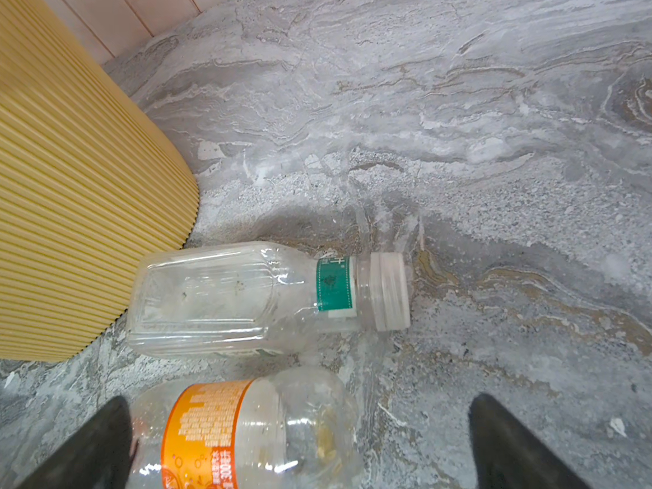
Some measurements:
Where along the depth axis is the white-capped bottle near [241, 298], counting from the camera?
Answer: 21.0 centimetres.
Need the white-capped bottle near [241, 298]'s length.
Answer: 16.3 centimetres.
